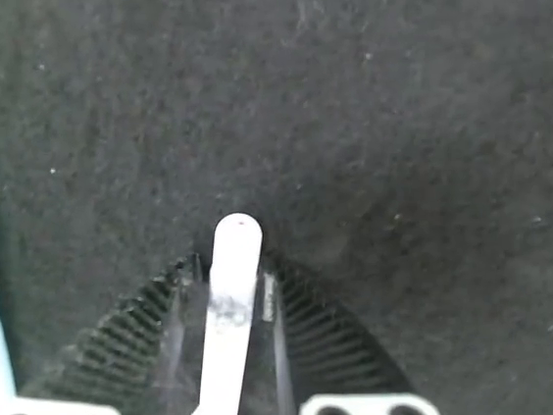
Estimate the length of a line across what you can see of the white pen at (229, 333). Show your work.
Physical span ≈ 1.2 cm
Opposite edges: (205, 330), (249, 336)
Span in pixels = √((249 - 205)² + (336 - 330)²) = 44 px
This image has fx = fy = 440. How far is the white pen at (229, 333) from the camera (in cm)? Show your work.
Distance from the camera = focal length · physical span / span in pixels = 440 · 1.2 / 44 = 12.0 cm
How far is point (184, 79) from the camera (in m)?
0.093
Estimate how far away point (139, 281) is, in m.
0.120
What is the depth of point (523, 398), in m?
0.130
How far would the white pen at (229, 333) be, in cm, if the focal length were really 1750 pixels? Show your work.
Distance from the camera = focal length · physical span / span in pixels = 1750 · 1.2 / 44 = 47.7 cm
